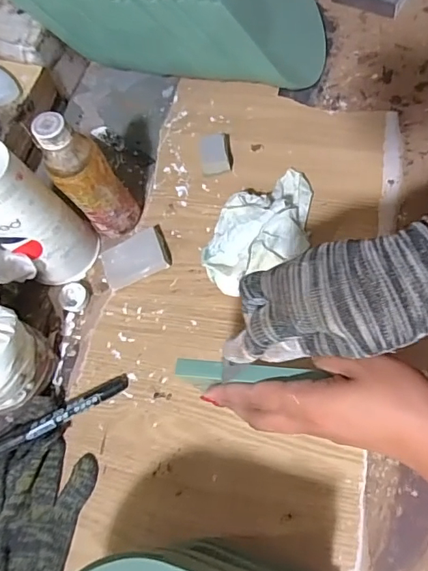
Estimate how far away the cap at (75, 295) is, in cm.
52.2
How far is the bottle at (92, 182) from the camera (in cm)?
49.1
